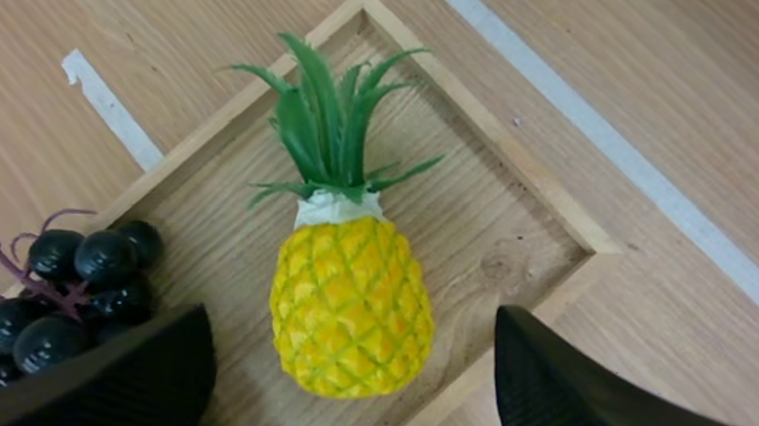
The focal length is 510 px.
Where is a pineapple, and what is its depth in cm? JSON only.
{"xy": [349, 302], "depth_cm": 16.2}
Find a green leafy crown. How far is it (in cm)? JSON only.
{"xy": [323, 116], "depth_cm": 18.1}
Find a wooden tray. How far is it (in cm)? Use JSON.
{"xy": [494, 230], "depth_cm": 22.0}
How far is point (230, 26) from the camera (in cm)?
25.4
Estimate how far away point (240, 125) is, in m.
0.229
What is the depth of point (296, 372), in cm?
16.9
